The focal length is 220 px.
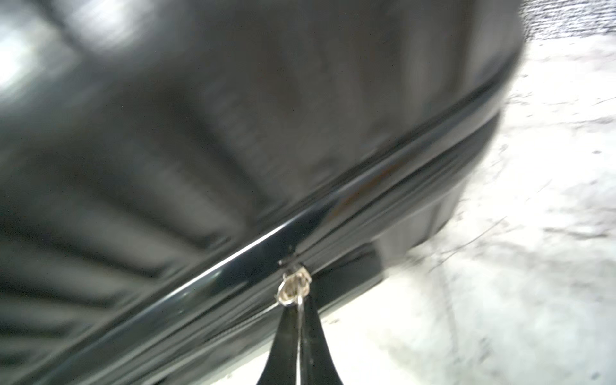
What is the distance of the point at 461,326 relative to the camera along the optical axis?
0.145 m

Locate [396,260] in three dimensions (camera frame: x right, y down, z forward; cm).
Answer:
(8.0, 5.7, 17.9)

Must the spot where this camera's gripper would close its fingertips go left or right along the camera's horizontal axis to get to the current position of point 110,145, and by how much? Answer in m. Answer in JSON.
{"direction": "left", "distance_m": 0.043}

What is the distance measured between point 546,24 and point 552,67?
2.95 inches

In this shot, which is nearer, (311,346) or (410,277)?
(311,346)

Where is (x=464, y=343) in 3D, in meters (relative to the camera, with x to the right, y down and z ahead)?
(0.106, 0.095, 0.140)

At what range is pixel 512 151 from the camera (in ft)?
0.628

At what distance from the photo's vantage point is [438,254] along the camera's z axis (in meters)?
0.171

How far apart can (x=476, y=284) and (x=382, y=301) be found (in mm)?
65

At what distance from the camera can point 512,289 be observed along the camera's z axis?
14.5 cm

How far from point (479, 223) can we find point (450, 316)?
0.072 metres

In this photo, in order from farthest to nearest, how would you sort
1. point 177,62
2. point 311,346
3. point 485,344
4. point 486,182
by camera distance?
point 486,182
point 485,344
point 311,346
point 177,62

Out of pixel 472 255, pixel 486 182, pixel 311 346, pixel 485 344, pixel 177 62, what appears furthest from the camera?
pixel 486 182

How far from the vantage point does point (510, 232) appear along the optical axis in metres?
0.161

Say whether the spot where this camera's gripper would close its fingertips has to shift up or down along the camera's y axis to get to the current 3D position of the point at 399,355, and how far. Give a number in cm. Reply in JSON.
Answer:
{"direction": "down", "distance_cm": 5.7}

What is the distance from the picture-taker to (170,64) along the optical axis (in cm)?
4.4

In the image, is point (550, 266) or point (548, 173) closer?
point (550, 266)

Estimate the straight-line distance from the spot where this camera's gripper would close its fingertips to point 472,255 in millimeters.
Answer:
146

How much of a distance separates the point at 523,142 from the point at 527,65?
10.5 centimetres

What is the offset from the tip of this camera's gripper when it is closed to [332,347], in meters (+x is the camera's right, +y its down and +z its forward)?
(0.024, 0.064, 0.070)

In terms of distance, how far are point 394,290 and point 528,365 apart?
7.6cm

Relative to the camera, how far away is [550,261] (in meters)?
0.145

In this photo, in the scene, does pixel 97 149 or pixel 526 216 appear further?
pixel 526 216

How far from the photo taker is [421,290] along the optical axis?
0.163 metres

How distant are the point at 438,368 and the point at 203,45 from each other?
0.646 ft

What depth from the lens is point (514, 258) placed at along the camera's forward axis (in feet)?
0.500

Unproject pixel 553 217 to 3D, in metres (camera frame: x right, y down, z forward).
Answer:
(0.184, 0.021, 0.156)
